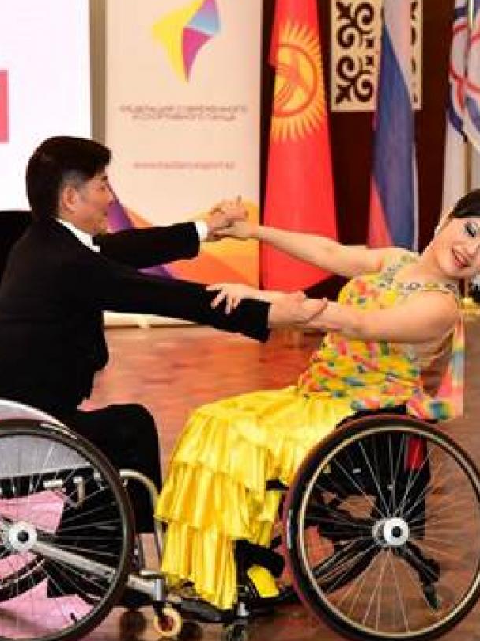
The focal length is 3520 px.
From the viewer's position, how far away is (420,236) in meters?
18.0

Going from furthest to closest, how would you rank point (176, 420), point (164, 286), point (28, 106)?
point (28, 106)
point (176, 420)
point (164, 286)

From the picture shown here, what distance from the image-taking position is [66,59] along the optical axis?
15759 mm

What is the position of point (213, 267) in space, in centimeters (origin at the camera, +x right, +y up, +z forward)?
(-13, 25, 1637)

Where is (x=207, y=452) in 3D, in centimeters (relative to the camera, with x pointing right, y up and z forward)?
(-7, -27, 731)

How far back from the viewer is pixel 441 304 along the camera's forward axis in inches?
288

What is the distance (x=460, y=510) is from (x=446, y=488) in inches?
12.1

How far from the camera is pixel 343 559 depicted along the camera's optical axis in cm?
719

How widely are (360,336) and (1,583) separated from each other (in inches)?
42.1

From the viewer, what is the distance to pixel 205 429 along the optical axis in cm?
741

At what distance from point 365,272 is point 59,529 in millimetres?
1014

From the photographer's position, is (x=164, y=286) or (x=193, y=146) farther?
(x=193, y=146)

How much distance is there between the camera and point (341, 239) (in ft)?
57.7

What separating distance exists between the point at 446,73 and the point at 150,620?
1054cm

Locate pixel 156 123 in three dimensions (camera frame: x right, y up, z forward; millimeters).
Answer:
(-388, 909, 16264)

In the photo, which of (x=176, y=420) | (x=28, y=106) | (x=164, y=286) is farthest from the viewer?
(x=28, y=106)

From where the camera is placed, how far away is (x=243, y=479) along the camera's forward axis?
7.16 meters

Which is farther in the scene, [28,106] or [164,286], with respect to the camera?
[28,106]

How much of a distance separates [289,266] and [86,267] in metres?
9.33

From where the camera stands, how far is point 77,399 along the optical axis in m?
7.45

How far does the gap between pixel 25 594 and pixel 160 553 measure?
1.98 ft

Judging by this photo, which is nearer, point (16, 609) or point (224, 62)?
point (16, 609)

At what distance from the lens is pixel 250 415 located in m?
7.35
